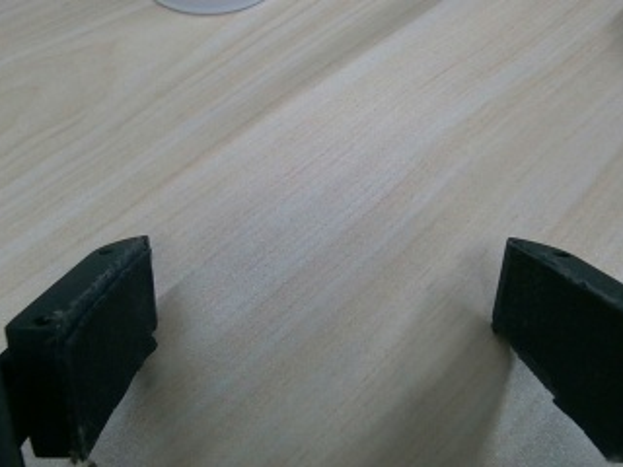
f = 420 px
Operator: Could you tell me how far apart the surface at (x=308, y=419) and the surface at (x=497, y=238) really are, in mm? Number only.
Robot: 69
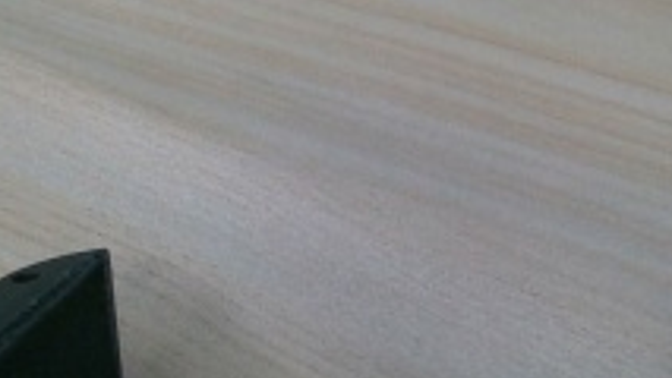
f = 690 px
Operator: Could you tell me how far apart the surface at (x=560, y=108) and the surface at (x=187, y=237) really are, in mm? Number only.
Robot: 88
